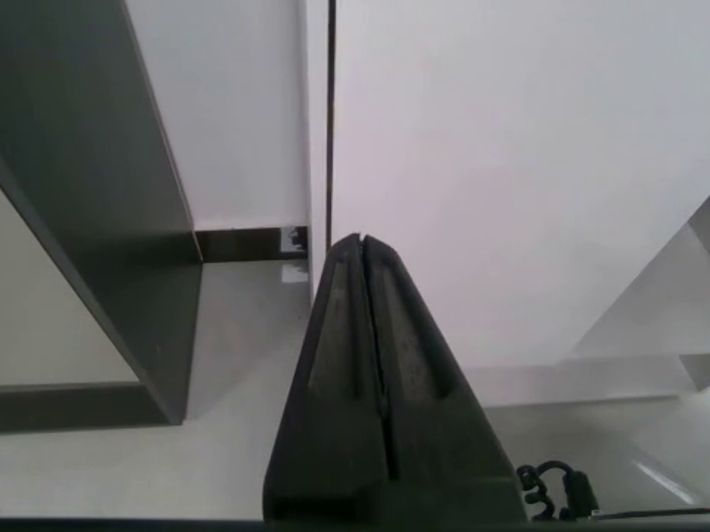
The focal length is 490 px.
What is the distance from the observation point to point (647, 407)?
1.807ft

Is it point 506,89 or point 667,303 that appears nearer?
point 506,89

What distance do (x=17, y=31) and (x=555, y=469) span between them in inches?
22.38

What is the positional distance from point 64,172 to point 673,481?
614 millimetres

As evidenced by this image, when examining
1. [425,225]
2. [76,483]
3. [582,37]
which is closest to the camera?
[582,37]

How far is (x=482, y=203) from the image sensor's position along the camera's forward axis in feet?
0.882

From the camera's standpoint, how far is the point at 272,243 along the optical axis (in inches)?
22.77

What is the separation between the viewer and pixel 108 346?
355 mm

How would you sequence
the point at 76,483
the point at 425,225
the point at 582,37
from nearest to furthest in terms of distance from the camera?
the point at 582,37
the point at 425,225
the point at 76,483

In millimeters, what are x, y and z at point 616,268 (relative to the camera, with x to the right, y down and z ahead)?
(169, 2, 325)

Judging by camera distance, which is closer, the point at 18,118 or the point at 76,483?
the point at 18,118

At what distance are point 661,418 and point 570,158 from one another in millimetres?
432

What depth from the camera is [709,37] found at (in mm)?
205

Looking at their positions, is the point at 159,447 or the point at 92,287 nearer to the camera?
the point at 92,287

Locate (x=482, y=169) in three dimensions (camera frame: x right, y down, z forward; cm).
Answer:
(6.4, -4.9, 25.0)

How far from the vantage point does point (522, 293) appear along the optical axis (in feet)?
1.112

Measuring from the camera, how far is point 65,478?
0.457m

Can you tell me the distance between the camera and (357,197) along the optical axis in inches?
10.19

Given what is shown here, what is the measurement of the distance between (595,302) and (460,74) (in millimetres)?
219

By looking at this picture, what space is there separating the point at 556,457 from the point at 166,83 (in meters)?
0.530

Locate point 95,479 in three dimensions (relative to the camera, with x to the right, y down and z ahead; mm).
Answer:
(-257, 212, 459)

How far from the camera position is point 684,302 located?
0.474 metres

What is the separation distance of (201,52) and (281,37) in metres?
0.068
